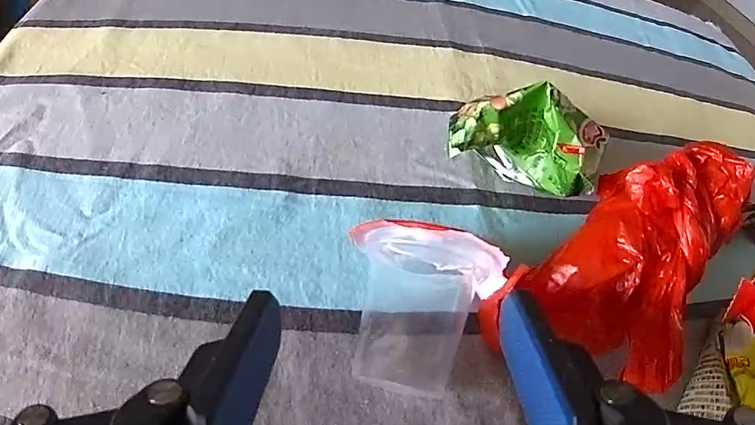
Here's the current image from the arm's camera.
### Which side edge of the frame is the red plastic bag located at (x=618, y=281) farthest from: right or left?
left

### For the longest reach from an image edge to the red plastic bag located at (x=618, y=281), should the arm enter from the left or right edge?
left

